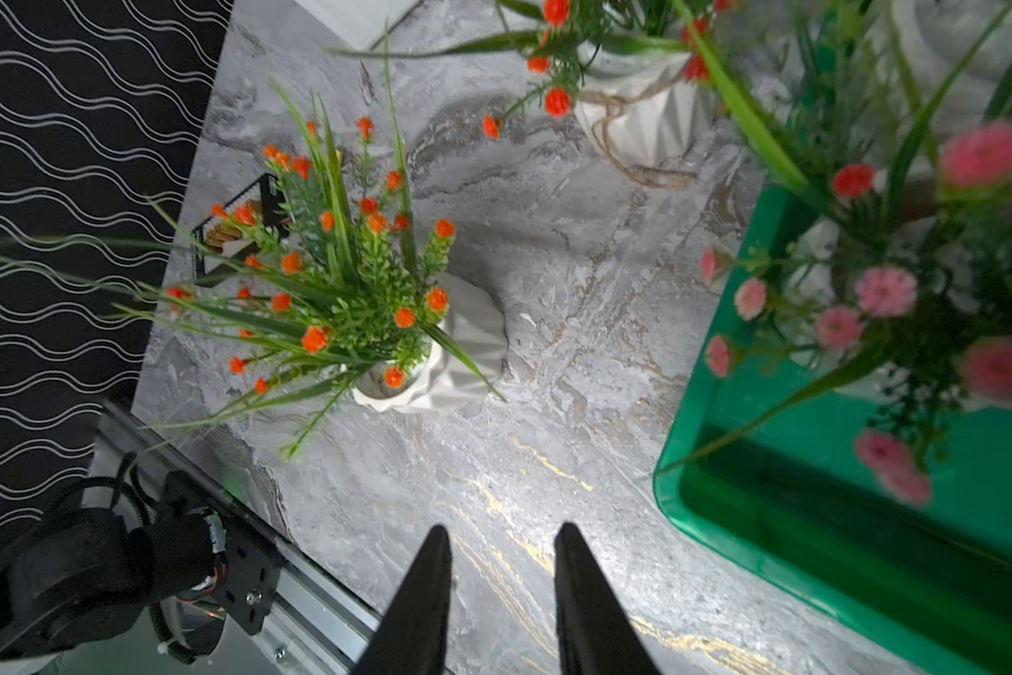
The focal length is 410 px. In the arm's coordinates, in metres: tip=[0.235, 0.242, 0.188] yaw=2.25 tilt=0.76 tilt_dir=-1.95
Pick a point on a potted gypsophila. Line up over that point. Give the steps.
Potted gypsophila: pixel (936, 300)
Spot straight below the gripper: (632, 458)
Error right in the image ≈ 0.099 m
Error up in the image ≈ 0.056 m
Image right, in the arm's axes = (cos(yaw), sin(yaw)) = (cos(2.25), sin(2.25)) = (-0.628, 0.778)
Image up, in the arm's axes = (-sin(yaw), cos(yaw)) = (-0.778, -0.628)
Move = error right · image right + error up · image up = 0.099 · (-0.628, 0.778) + 0.056 · (-0.778, -0.628) = (-0.106, 0.042) m
Goal = tip + move = (0.235, 0.242) + (-0.106, 0.042) = (0.129, 0.284) m
Length of the move = √((-0.106)² + 0.042²) = 0.114 m
Lined up before the move (within 0.02 m)? 0.114 ≥ 0.02, so no
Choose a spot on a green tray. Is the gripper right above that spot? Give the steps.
Green tray: pixel (972, 582)
Spot straight below the gripper: (632, 458)
Error right in the image ≈ 0.147 m
Error up in the image ≈ -0.042 m
Image right, in the arm's axes = (cos(yaw), sin(yaw)) = (cos(2.25), sin(2.25)) = (-0.628, 0.778)
Image up, in the arm's axes = (-sin(yaw), cos(yaw)) = (-0.778, -0.628)
Move = error right · image right + error up · image up = 0.147 · (-0.628, 0.778) + (-0.042) · (-0.778, -0.628) = (-0.060, 0.141) m
Goal = tip + move = (0.235, 0.242) + (-0.060, 0.141) = (0.175, 0.383) m
Length of the move = √((-0.060)² + 0.141²) = 0.153 m
Lined up (within 0.02 m)? 0.153 ≥ 0.02, so no
